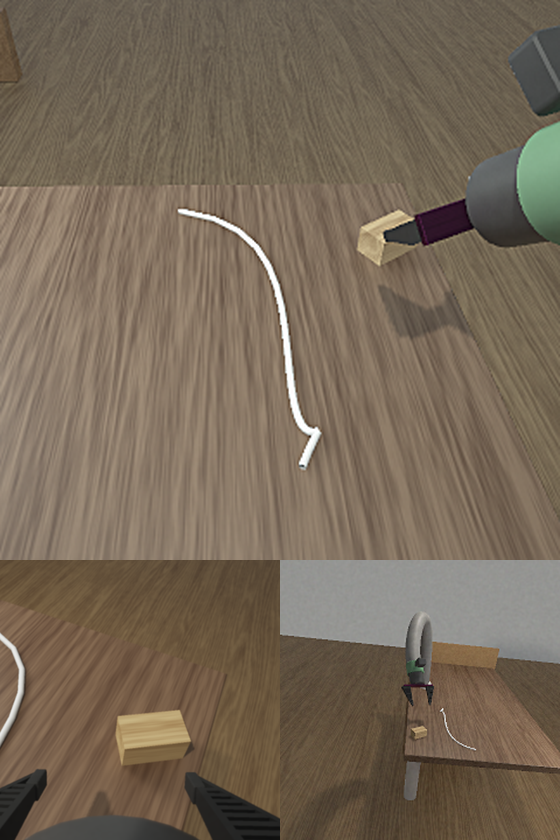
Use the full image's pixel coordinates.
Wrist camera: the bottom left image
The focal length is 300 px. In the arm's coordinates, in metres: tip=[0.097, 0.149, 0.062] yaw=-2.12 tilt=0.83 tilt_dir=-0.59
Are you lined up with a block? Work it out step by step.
Block: at (151, 737)
Going straight down, the gripper lands at: (108, 830)
Offset right in the picture ≈ 0.031 m
Offset up in the picture ≈ 0.067 m
Picture right, in the arm's axes = (cos(yaw), sin(yaw)) = (cos(-2.12), sin(-2.12)) = (-0.522, -0.853)
Picture up, in the arm's axes = (-sin(yaw), cos(yaw)) = (0.853, -0.522)
Move = offset right × picture right + offset up × picture up = 0.031 × (-0.522, -0.853) + 0.067 × (0.853, -0.522) = (0.041, -0.061) m
Goal = tip + move = (0.097, 0.149) + (0.041, -0.061) = (0.138, 0.088) m
Distance to move = √(0.041² + (-0.061)²) = 0.073 m
Lined up (within 0.02 m)? 0.073 ≥ 0.02, so no
